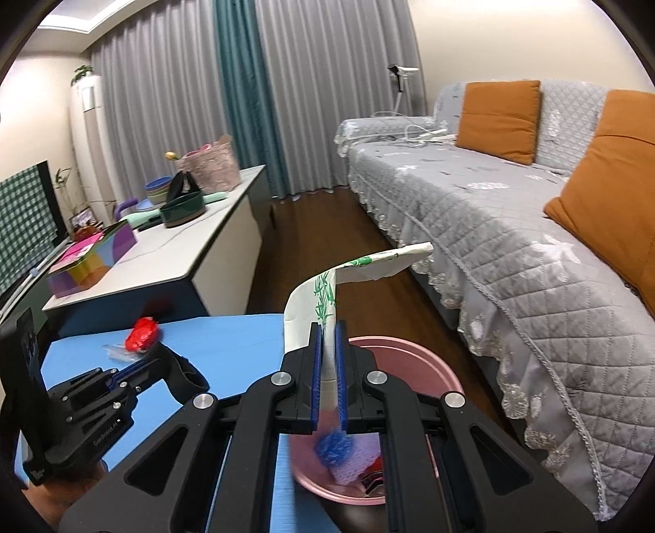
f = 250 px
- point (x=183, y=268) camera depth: 37.9cm
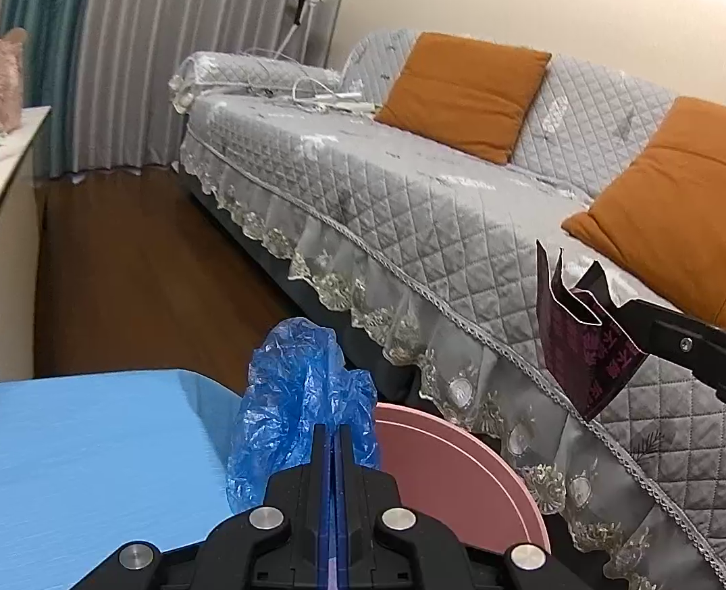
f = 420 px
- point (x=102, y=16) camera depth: 129.9cm
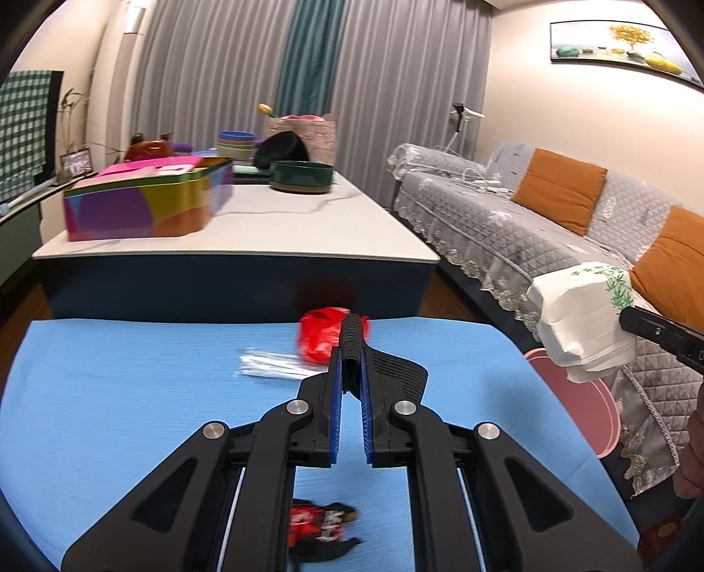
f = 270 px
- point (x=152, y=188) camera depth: 23.2cm
